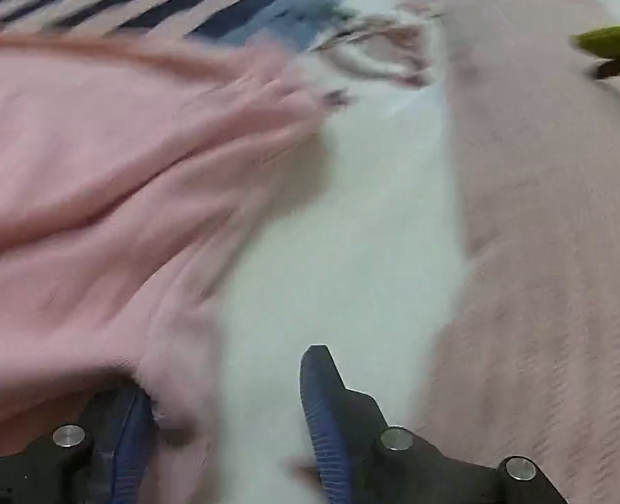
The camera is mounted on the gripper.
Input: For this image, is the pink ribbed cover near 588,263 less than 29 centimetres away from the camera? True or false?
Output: true
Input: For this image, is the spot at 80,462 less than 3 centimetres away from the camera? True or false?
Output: false
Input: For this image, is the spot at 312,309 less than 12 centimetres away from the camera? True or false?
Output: false
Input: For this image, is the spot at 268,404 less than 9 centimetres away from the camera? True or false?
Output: false
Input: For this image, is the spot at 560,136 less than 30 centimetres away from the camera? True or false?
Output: true
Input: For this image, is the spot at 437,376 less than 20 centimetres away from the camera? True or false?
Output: true
